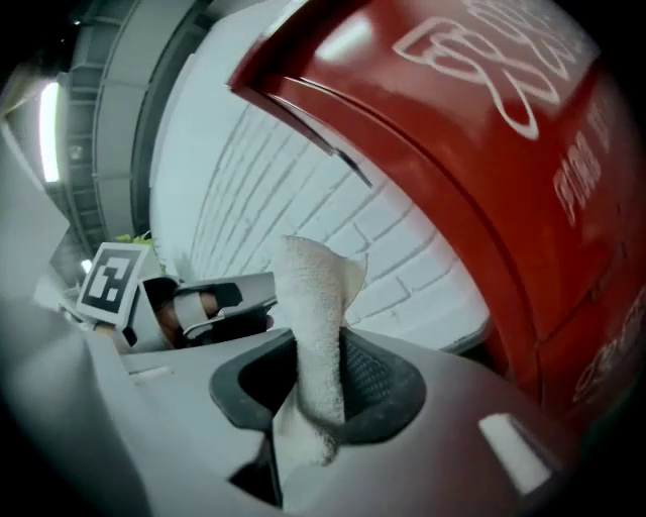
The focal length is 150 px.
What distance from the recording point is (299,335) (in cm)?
8.8

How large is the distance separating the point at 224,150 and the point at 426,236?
684 millimetres

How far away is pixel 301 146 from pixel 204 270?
2.649 ft

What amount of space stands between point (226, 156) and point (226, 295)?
0.583 m

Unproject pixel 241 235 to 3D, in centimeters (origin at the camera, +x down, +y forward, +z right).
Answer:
(-6.2, 48.4, -27.4)

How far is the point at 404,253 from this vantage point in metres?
0.269

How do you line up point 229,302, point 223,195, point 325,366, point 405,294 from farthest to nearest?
point 223,195, point 405,294, point 229,302, point 325,366

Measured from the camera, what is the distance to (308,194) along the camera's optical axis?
334mm

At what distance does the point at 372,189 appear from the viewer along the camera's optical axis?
0.886 ft

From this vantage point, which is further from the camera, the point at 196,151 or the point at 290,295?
the point at 196,151

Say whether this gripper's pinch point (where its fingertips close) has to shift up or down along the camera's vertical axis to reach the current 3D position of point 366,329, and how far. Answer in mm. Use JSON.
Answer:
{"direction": "down", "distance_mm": 130}

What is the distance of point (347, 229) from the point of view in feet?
1.021

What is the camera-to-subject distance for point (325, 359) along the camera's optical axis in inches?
3.18

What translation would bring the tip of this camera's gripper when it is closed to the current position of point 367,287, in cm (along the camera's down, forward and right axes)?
(1.9, 21.1, 10.6)

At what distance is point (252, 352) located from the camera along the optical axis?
65 mm

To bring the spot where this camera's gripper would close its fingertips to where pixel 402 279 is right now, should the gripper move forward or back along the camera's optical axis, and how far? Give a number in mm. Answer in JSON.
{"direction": "forward", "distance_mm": 173}

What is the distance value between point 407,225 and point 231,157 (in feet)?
1.902

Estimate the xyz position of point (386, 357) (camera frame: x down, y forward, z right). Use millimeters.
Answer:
(49, 61, 30)

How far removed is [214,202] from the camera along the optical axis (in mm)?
532

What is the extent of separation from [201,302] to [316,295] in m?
0.089

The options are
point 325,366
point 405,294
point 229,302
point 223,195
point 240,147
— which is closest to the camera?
point 325,366

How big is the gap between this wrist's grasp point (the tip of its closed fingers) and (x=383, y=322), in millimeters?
274

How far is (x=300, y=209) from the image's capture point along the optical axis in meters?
0.354

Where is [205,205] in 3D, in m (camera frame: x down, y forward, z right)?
(-0.220, 0.575, -0.529)

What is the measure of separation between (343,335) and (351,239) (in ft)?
0.792

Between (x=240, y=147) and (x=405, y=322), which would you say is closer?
(x=405, y=322)

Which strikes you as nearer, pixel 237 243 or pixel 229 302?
pixel 229 302
